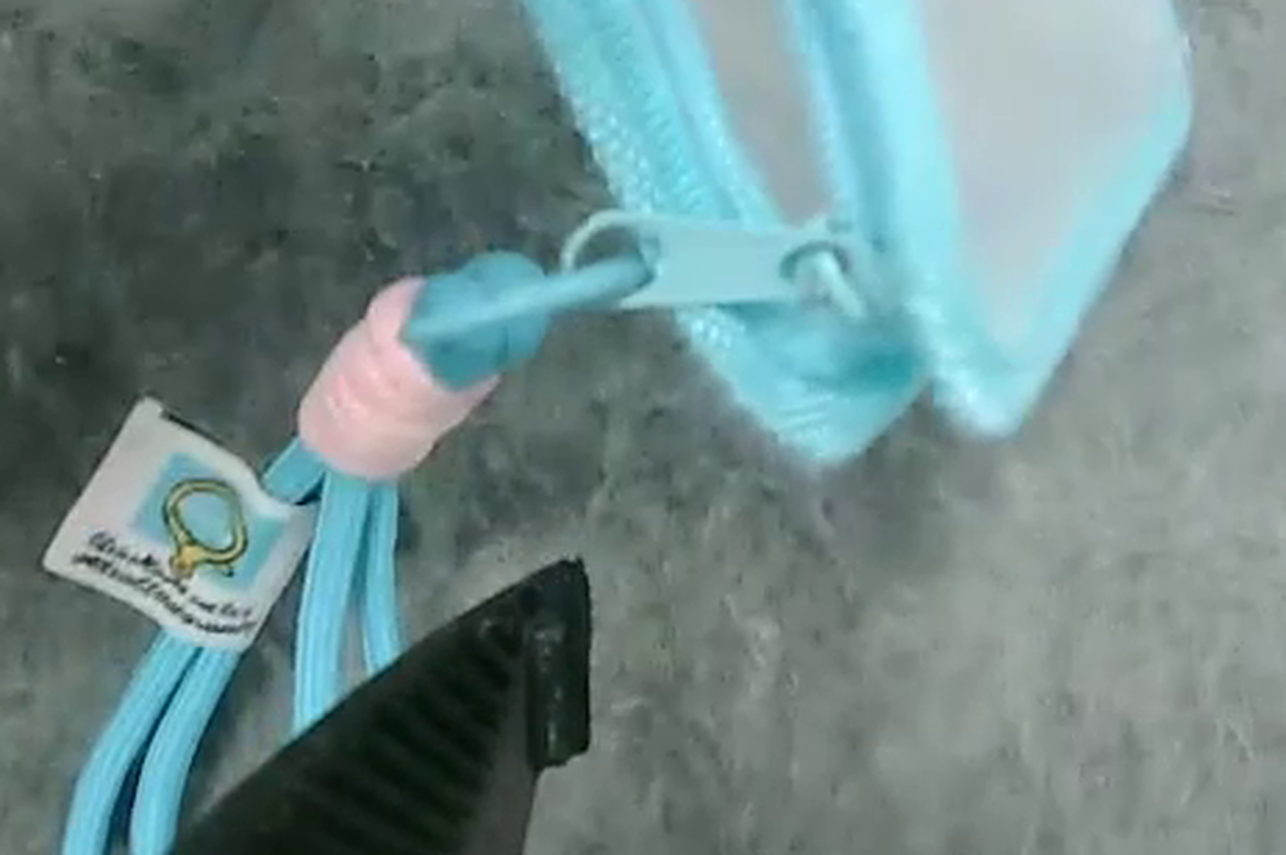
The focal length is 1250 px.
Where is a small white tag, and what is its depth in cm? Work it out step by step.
Location: (173, 531)
Endpoints: (92, 480), (278, 596)
Size in the image = √((278 - 92)² + (596 - 480)²) = 219 px
Physical size ≈ 3.1 cm
Distance = focal length × physical size / size in the image = 1250 × 3.1 / 219 = 17.7 cm
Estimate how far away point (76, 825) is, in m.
0.176
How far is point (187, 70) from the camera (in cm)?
19.7
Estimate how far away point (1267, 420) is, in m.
0.296
